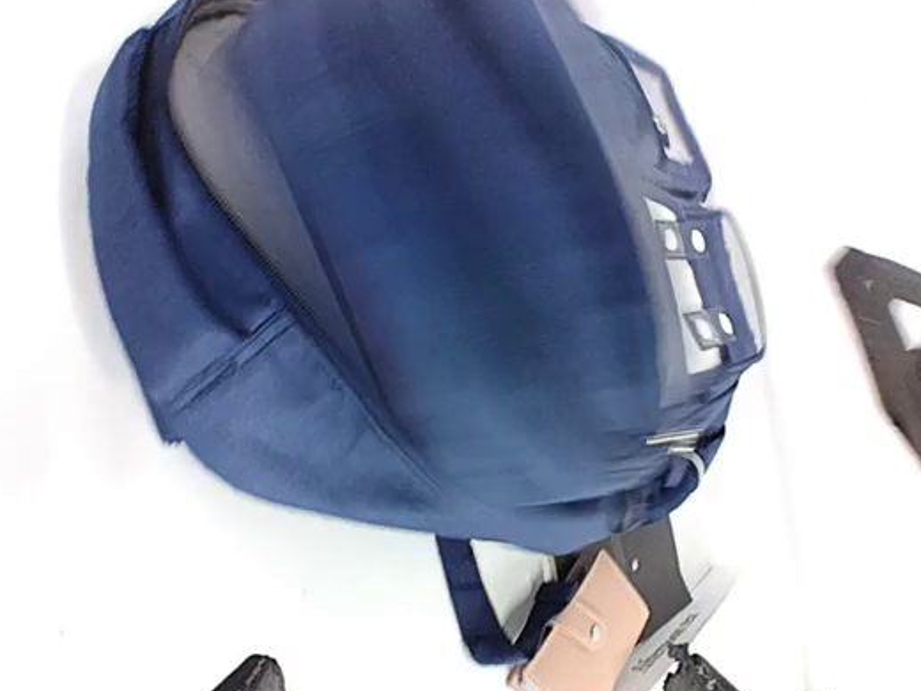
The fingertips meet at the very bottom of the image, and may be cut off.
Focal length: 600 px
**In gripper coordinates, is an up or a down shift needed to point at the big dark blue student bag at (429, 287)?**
For pointing at the big dark blue student bag at (429, 287), the required vertical shift in the tool frame is up.

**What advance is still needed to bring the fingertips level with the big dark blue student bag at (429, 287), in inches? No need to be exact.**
The big dark blue student bag at (429, 287): 4 inches.

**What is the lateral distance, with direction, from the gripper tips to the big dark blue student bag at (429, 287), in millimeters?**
My estimate is 16 millimeters to the left.

